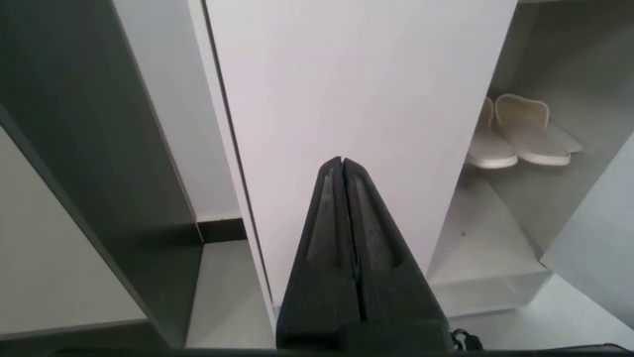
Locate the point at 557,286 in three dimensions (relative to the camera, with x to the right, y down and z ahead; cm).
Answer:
(49.7, 21.1, 66.5)

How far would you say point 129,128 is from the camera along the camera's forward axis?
46.0 cm

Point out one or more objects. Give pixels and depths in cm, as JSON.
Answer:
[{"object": "white slippers", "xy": [520, 129], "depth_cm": 46.1}]

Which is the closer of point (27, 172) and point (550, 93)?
point (27, 172)

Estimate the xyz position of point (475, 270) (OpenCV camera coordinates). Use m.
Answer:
(0.268, 0.145, 0.542)

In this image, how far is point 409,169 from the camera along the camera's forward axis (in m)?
0.348

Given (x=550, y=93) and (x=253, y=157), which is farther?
(x=550, y=93)

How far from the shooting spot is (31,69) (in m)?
0.292

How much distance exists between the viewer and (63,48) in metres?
0.336

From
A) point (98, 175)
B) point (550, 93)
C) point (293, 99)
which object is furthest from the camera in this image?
point (550, 93)

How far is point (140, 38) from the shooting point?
18.80 inches

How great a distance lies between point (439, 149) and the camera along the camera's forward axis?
33.4 centimetres

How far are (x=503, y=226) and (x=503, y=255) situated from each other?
65 mm

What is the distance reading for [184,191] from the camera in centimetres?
66.1

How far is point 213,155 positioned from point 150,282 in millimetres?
249

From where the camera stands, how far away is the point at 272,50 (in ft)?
0.834

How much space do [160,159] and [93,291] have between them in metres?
0.229

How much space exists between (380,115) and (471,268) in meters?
0.377
